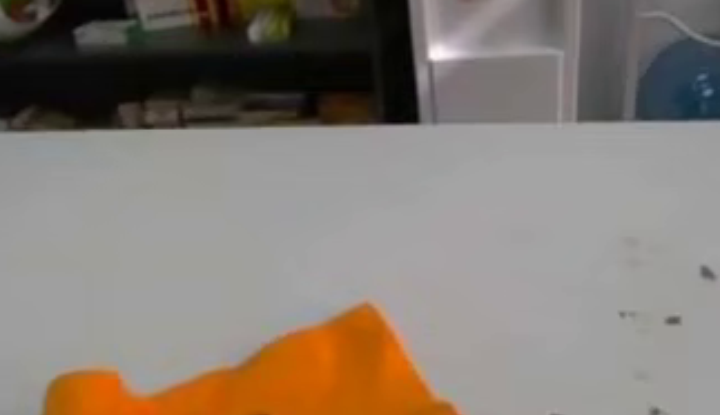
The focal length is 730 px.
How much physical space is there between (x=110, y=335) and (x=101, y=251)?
65 millimetres

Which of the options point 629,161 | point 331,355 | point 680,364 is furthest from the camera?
point 629,161

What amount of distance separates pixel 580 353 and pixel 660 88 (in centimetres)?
141.6

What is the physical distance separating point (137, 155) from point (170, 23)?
4.508 ft

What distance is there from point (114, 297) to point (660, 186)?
24.7 cm

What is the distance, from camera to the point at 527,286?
0.28m

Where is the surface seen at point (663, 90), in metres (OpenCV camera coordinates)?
(0.631, -0.241, 1.517)

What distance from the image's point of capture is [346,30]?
60.98 inches

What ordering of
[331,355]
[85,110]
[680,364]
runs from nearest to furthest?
[680,364] < [331,355] < [85,110]

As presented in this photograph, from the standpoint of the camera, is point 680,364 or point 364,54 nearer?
point 680,364

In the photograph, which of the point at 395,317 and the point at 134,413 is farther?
the point at 395,317

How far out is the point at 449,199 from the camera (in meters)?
0.34

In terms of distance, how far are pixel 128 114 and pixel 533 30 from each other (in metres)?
1.07

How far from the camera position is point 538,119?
1403 millimetres

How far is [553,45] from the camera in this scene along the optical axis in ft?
4.39

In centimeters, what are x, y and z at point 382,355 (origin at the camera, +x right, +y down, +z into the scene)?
(0.8, 5.4, 26.1)

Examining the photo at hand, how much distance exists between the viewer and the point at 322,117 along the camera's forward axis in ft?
5.28

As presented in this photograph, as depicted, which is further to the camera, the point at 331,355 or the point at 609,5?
the point at 609,5

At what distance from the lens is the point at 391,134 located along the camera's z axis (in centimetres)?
40.5

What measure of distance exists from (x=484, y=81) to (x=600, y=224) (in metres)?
1.11

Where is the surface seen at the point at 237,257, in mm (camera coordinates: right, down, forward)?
(-54, 23, 326)

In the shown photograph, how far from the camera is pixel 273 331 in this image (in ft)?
0.93

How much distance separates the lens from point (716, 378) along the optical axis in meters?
0.23
